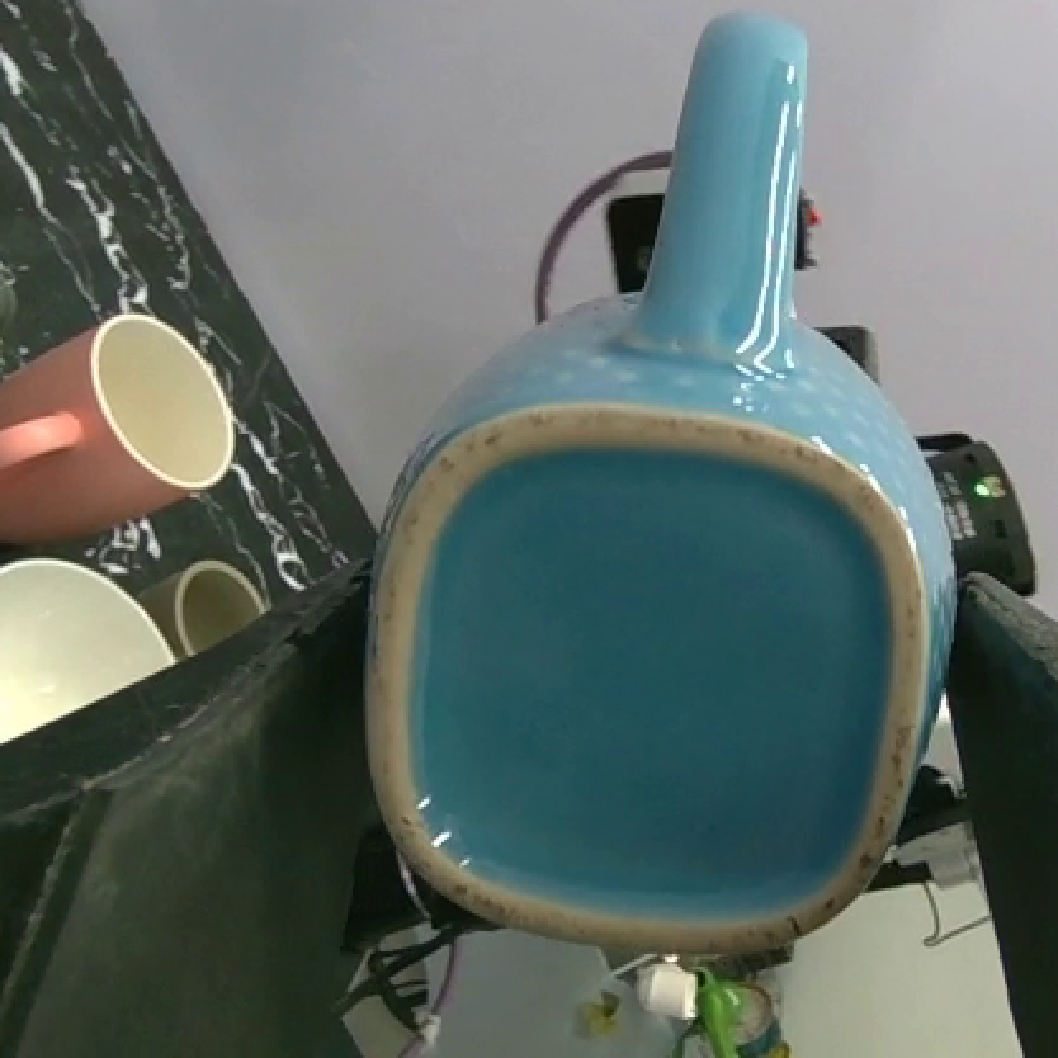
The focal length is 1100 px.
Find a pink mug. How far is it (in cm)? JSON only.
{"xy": [97, 437], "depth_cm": 43.9}
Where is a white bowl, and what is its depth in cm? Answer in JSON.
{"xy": [36, 640], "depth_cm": 41.9}
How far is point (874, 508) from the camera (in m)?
0.097
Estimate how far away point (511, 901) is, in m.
0.106
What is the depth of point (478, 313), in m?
0.789
